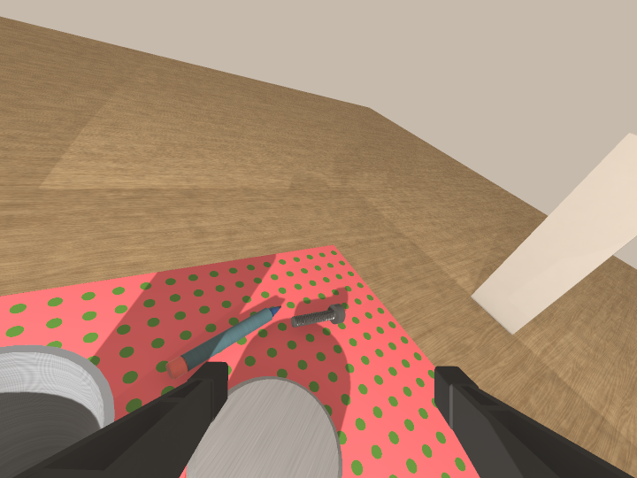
How much do the fingers need to go left or right to get in line with the marker at x=218, y=343 (centimeters)? Count right as positive. Answer: -8.4
How far in front of the tool tip does the bolt at x=330, y=315 sit along the gripper's pointing direction, ignoring sideways offset (centimeters)? Answer: 16.0
What's the left-right and up-down distance between where the gripper is pointing and the can at x=269, y=435 (centimeters)? Positive means right and down. Answer: [-3.4, 5.4]
How far to go forward till I'm level with the marker at x=218, y=343 (centimeters)? Answer: 10.2
To line the hand up with the point at x=153, y=296, how far left or right, and how far up or down (centimeters)? Positive means right and down. Answer: [-15.0, -0.7]
I need to line up with the point at x=172, y=329. How far sideways (centimeters)? Positive means right. Answer: -12.4
Left or right of the gripper: the point at x=295, y=348? Answer: left
